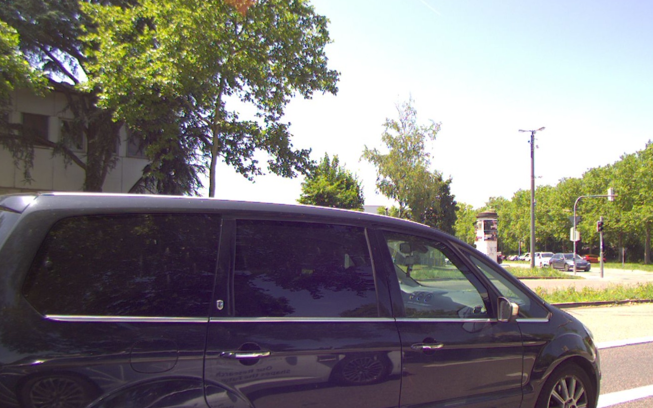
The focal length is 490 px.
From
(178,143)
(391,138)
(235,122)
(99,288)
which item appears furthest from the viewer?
(391,138)

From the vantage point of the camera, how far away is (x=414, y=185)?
126 ft

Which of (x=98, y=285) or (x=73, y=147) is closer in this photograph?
(x=98, y=285)

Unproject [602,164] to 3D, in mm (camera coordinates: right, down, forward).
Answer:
(44459, -6175, 77974)

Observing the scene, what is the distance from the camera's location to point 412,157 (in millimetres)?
39798

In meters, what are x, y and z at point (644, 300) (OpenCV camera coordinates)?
(8.64, 2.52, 12.86)

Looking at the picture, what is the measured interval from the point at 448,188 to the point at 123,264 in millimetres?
43735

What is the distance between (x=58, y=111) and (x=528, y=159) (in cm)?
3159

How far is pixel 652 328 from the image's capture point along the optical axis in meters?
8.54

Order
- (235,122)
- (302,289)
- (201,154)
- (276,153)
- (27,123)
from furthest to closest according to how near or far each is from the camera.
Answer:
(27,123), (201,154), (276,153), (235,122), (302,289)

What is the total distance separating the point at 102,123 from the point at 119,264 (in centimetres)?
2151

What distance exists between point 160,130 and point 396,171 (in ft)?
79.6

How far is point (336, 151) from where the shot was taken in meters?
35.6

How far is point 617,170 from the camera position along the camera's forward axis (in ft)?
220

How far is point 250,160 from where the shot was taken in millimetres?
19915

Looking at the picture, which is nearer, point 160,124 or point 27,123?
point 160,124

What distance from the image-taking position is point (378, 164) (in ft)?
127

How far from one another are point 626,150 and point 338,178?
52.5 metres

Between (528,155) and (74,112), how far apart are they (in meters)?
30.9

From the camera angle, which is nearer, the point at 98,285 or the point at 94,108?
the point at 98,285

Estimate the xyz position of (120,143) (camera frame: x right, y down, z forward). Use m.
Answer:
(-10.47, -2.92, 25.91)

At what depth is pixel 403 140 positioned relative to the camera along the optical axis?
4116 centimetres

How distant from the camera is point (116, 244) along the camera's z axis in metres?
2.29
